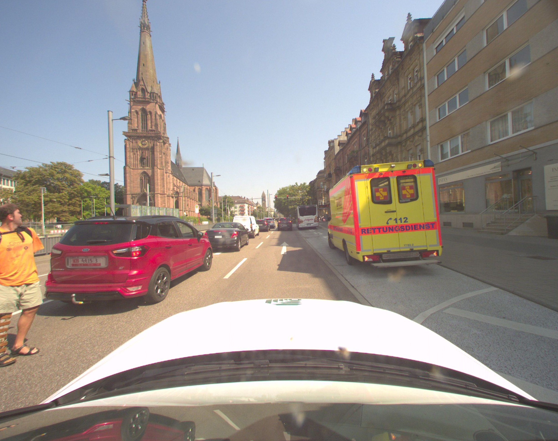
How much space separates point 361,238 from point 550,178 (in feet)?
41.3

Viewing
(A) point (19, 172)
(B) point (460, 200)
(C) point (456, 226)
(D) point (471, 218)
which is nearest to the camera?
(D) point (471, 218)

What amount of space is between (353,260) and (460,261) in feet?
10.6

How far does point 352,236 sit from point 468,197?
1535 cm

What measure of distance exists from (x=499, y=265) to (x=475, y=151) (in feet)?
44.7

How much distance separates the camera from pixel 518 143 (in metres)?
12.1

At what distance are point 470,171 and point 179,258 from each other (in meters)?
19.3

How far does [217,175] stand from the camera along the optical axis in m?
34.3

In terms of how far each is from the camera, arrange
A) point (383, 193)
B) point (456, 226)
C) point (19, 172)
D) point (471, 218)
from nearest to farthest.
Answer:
point (383, 193)
point (471, 218)
point (456, 226)
point (19, 172)

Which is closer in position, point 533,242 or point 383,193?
point 383,193

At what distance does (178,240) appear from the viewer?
4895 mm

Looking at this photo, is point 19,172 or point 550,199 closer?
point 550,199

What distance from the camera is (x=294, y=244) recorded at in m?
12.7

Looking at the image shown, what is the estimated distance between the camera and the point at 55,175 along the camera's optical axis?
58005mm

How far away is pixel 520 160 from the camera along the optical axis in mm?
11396

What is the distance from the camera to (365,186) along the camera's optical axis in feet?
29.7

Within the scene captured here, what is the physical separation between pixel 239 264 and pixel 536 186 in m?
15.6

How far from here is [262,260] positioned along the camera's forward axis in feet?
26.5

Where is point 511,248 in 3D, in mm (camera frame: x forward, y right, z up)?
(8058, 8539, -1005)

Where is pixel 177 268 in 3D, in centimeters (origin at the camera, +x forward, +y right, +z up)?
(484, -220, -103)

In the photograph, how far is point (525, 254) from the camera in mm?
7001

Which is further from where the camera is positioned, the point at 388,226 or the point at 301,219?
the point at 301,219

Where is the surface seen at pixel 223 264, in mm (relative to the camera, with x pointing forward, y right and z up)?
(7327, -1822, -1447)
